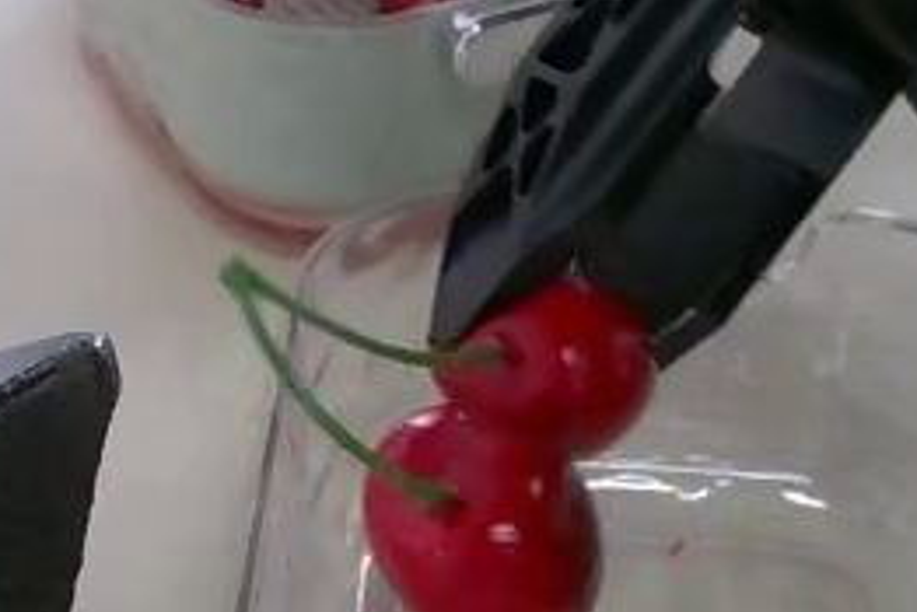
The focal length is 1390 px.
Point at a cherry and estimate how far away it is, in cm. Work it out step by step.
Location: (484, 554)
Opposite edges: (366, 491), (597, 583)
Apparent size = √((597 − 366)² + (583 − 491)²) = 249 px
True size ≈ 3.6 cm
Depth = focal length × true size / apparent size = 1390 × 3.6 / 249 = 20.1 cm
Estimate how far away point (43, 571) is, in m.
0.084
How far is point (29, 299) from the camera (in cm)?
34.2
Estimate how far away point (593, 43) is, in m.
0.183
